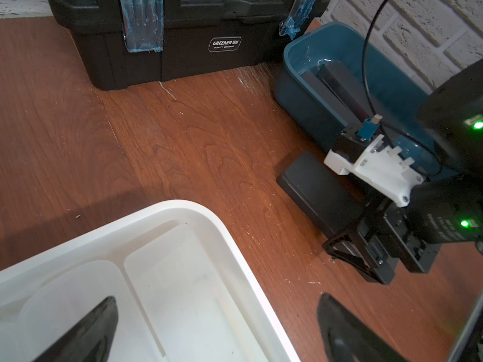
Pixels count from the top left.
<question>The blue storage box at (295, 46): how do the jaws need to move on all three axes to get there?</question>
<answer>0.13 m right, 0.13 m up and 0.35 m forward</answer>
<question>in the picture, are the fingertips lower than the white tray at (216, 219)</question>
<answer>yes</answer>
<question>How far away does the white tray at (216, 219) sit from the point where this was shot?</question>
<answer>0.20 m</answer>
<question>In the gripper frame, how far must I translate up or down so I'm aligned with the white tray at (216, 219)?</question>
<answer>0.03 m down</answer>
